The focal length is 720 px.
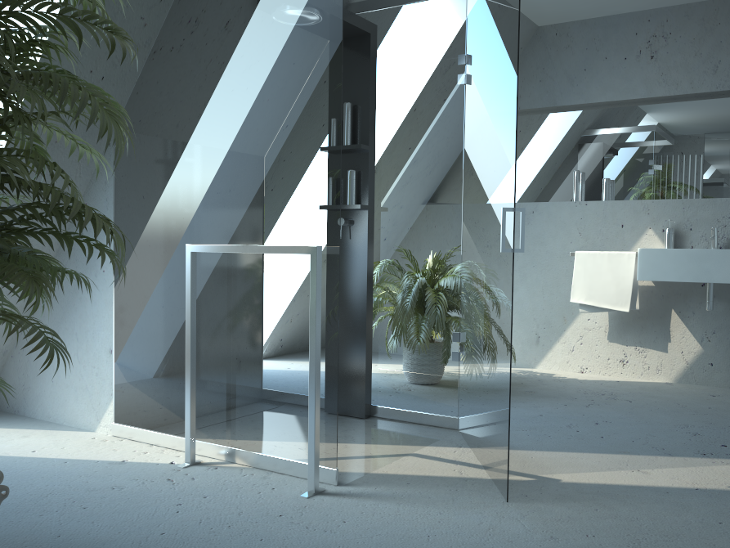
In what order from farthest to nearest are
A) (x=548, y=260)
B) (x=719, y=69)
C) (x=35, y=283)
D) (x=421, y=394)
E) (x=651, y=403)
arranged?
(x=548, y=260) → (x=719, y=69) → (x=651, y=403) → (x=421, y=394) → (x=35, y=283)

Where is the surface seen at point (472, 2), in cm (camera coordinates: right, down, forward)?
(48, -121, 326)

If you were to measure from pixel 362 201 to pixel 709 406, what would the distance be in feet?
7.51

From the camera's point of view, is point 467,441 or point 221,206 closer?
point 221,206

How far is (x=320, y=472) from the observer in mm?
2638

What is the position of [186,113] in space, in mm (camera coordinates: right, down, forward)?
(-725, -654, 2979)

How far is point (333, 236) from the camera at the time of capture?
2594 mm

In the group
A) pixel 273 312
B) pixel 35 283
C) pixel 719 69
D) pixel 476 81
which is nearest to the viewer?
pixel 35 283

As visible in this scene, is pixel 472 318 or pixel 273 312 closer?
pixel 273 312

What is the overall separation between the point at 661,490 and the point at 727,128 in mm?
3042

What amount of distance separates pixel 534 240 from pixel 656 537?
3.36 metres

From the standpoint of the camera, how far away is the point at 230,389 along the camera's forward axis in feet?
9.44

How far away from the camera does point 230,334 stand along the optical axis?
9.42 ft

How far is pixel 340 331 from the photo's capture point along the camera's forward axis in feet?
12.3

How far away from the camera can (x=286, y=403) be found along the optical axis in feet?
8.93

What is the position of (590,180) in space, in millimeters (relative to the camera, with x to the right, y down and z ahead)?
(1627, -675, 5206)

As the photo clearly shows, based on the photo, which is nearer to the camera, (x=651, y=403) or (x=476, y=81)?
(x=476, y=81)

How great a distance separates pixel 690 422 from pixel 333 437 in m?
2.07

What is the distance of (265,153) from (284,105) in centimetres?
20

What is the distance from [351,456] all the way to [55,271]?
1585 mm

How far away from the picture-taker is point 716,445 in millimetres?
3217

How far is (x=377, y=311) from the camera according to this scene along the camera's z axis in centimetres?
368

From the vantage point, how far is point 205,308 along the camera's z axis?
294 centimetres
